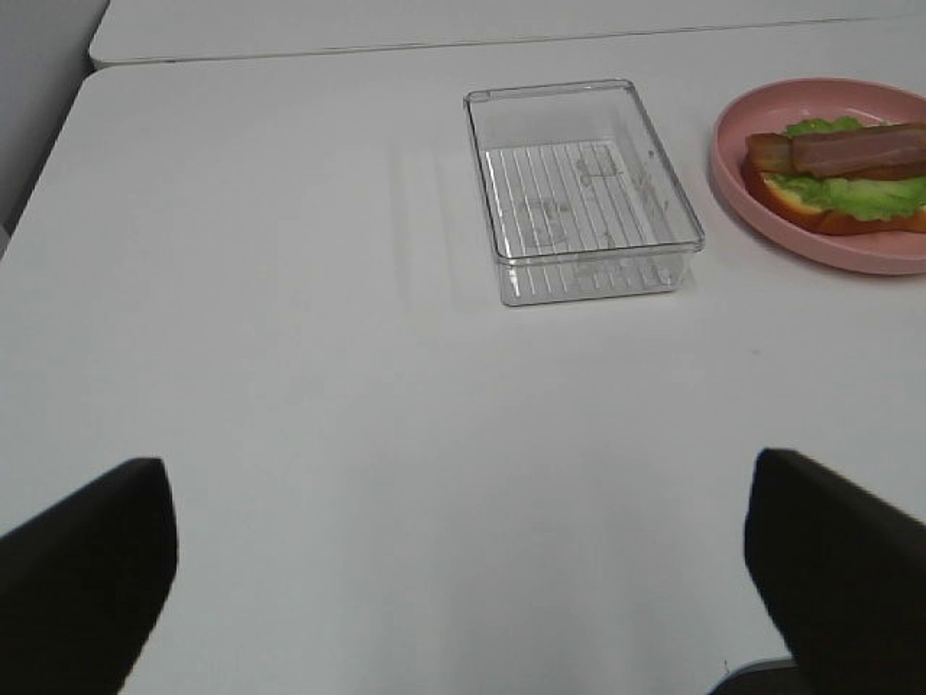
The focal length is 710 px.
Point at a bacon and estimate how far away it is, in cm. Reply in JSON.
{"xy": [825, 155], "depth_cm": 50.8}
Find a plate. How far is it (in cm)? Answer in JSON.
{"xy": [776, 104], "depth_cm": 59.8}
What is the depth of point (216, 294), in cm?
48.7
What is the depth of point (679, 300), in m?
0.481
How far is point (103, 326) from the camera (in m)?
0.469
